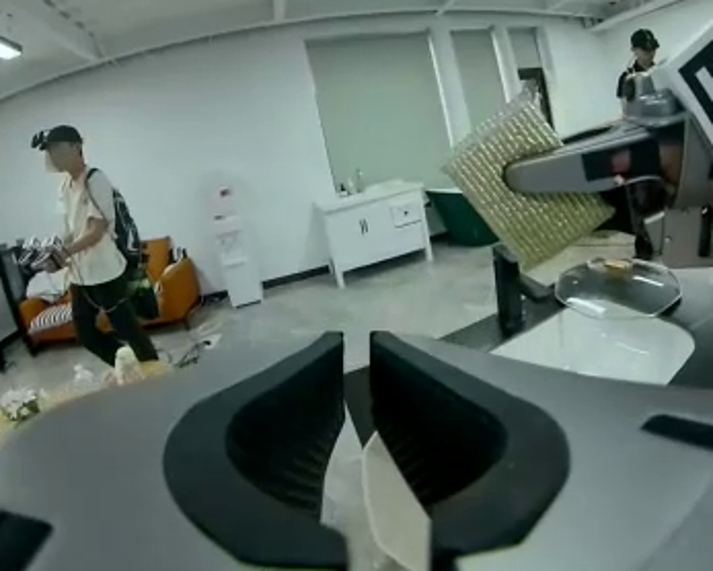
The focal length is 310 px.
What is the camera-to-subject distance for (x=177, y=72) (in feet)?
7.54

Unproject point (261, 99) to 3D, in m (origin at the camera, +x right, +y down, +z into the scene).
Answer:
(-0.960, -1.771, 2.594)

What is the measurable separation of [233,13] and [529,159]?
3293 millimetres

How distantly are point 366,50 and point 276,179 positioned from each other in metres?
1.74

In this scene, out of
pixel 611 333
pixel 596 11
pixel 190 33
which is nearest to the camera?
pixel 611 333

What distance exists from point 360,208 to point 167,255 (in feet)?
6.51

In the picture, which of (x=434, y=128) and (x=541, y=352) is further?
(x=434, y=128)

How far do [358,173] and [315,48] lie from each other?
1429 mm

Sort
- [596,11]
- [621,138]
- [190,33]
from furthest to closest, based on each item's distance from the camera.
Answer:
[596,11], [190,33], [621,138]

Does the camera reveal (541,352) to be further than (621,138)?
Yes

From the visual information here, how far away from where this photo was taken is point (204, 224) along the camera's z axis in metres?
2.93

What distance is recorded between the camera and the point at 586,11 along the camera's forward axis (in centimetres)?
263.1

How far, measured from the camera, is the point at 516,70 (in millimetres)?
3062

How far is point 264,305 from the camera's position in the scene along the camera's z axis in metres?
2.95

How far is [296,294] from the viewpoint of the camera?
3.03 m

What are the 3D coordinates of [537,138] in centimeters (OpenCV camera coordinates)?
(13.1, -9.7, 18.4)

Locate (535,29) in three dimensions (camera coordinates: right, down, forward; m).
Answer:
(2.548, -3.329, 2.919)

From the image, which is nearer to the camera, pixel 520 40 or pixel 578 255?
pixel 578 255

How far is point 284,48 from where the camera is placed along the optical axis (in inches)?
96.04

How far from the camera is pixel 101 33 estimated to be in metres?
1.73

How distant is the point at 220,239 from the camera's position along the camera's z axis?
8.934 feet

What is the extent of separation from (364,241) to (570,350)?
2403 millimetres

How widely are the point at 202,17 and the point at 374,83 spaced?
1917mm
